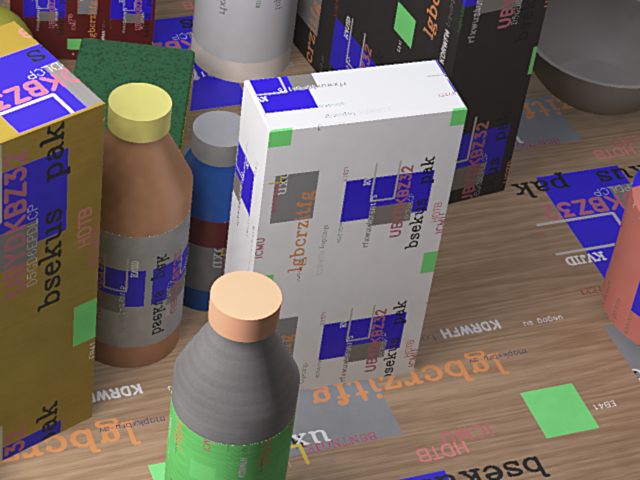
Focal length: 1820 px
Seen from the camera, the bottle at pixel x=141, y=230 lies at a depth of 35 inches.
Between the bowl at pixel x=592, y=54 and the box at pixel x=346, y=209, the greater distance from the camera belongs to the bowl.
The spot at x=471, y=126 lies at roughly 41 inches from the camera.
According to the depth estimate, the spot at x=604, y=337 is 39 inches from the camera.
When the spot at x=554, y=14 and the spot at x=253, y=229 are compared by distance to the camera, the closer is the spot at x=253, y=229.
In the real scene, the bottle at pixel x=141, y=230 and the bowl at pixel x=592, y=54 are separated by 17 inches, point to point.
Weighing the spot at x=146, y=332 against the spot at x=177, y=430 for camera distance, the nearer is the spot at x=177, y=430.
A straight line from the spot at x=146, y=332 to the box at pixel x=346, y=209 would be 5 inches long.
